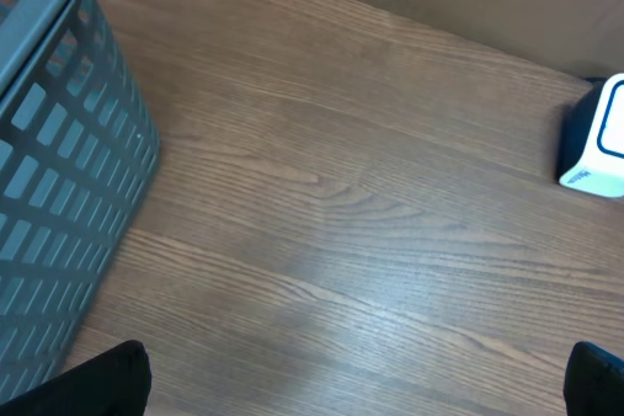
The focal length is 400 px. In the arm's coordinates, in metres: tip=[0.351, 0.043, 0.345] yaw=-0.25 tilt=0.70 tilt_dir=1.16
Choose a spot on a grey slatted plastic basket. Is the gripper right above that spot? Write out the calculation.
Grey slatted plastic basket: pixel (58, 140)
Spot straight below the gripper: (305, 329)
Offset right in the image: about -0.167 m
Offset up in the image: about 0.119 m
Image right, in the arm's axes = (cos(yaw), sin(yaw)) = (cos(-0.25), sin(-0.25)) = (0.969, -0.247)
Image up, in the arm's axes = (-sin(yaw), cos(yaw)) = (0.247, 0.969)
Move = offset right * image right + offset up * image up = -0.167 * (0.969, -0.247) + 0.119 * (0.247, 0.969) = (-0.132, 0.157) m
New position = tip + move = (0.351, 0.043) + (-0.132, 0.157) = (0.219, 0.200) m
Distance to move = sqrt((-0.132)^2 + 0.157^2) = 0.205 m
Lined up (within 0.02 m)? 0.205 >= 0.02, so no
